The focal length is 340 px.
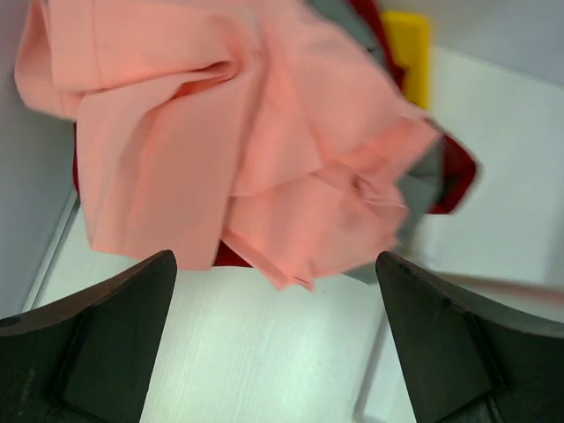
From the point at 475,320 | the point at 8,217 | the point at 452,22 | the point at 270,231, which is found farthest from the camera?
the point at 452,22

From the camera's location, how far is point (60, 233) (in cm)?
42.0

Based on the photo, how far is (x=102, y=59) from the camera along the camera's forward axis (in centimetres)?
29.0

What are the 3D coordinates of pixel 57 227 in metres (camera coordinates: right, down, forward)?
(-0.280, 0.016, 0.423)

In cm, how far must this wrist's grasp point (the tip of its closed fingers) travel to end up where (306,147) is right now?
18.0

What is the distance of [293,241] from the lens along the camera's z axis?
327 mm

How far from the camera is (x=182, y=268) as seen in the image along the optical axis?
32.6cm

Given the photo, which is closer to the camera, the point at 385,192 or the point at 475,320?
the point at 475,320

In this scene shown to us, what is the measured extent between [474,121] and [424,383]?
461 millimetres

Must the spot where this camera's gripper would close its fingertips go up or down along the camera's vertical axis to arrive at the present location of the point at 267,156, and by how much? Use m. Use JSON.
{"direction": "up", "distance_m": 0.072}

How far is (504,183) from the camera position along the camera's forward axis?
45.5 cm

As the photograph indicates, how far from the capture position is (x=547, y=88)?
48.0 centimetres

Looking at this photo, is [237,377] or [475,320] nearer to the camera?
[475,320]

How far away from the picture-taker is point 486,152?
1.510ft

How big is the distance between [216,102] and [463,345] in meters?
0.258

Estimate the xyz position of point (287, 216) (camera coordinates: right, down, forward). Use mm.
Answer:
(4, 2, 320)

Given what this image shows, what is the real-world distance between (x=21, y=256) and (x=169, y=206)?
0.757 feet

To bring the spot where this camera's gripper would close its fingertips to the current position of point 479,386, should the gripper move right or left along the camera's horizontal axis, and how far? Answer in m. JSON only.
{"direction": "right", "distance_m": 0.045}

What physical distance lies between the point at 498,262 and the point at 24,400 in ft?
1.630

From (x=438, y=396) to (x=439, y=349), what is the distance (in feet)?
0.043

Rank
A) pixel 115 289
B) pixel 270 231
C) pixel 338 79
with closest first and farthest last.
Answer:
1. pixel 115 289
2. pixel 338 79
3. pixel 270 231

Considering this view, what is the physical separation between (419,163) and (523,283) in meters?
0.255

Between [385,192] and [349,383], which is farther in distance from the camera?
[349,383]

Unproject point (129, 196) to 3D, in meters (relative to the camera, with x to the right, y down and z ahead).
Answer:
(-0.142, -0.017, 0.317)

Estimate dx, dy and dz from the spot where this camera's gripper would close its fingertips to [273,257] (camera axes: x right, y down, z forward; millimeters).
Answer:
(-7, 22, 183)

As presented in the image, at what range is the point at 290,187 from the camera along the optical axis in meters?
0.315

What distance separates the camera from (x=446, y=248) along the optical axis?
437mm
